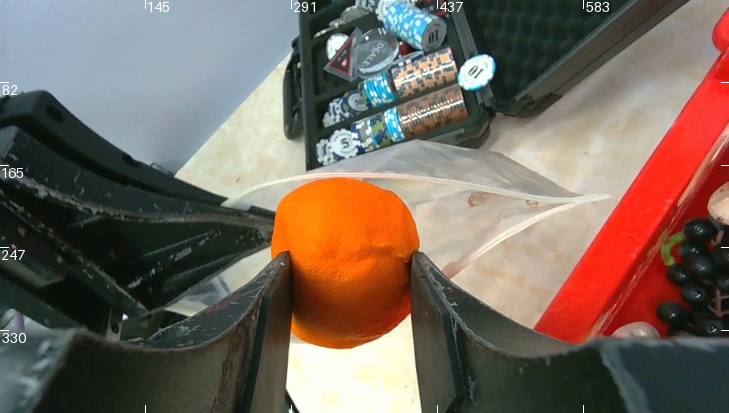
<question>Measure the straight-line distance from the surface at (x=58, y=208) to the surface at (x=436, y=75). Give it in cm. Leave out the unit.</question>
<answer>35.3</answer>
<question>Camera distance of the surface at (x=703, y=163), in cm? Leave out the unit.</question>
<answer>13.1</answer>
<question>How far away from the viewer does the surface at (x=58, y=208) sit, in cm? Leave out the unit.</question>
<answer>14.0</answer>
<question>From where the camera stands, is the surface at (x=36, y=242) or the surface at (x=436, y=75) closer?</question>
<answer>surface at (x=36, y=242)</answer>
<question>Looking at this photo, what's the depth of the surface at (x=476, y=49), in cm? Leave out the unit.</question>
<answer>39.3</answer>
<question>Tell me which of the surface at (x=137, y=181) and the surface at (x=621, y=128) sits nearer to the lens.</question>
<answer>surface at (x=137, y=181)</answer>
